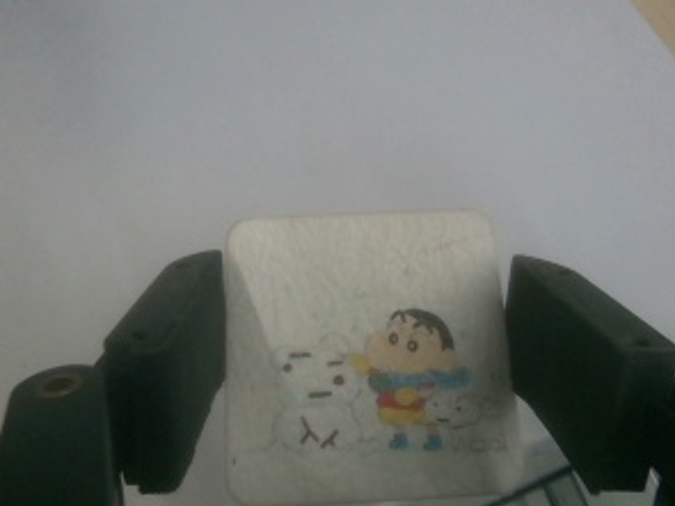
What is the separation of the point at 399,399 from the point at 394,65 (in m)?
0.192

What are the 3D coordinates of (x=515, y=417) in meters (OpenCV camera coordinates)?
(0.032, 0.029, 0.089)

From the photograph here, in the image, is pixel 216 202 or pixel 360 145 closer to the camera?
pixel 216 202

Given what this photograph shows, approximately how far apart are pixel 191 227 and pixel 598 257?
17.7 cm

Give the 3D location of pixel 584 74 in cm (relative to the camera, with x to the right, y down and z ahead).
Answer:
(13.5, -9.7, 27.5)

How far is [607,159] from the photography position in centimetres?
25.4

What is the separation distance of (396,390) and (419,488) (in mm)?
17

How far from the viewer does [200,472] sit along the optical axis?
14.9 centimetres

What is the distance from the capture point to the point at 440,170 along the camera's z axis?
22.3 centimetres

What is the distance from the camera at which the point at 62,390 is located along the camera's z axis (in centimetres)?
6.3

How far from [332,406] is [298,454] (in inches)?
0.40

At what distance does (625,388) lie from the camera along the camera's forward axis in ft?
0.217

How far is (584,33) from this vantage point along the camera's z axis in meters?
0.289

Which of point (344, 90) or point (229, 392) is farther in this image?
point (344, 90)

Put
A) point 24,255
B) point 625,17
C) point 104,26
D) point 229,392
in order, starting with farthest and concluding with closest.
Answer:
point 625,17, point 104,26, point 24,255, point 229,392

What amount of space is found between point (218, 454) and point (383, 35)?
0.667ft

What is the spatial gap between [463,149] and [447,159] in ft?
0.035

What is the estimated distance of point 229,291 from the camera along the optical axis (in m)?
0.094

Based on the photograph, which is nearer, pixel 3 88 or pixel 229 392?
pixel 229 392

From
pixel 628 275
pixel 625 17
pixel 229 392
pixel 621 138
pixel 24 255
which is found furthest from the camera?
pixel 625 17

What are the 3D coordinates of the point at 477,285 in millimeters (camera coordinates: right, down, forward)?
(26, 6, 95)

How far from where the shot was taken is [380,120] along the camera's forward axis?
0.225m

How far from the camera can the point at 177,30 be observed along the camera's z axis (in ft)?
0.704
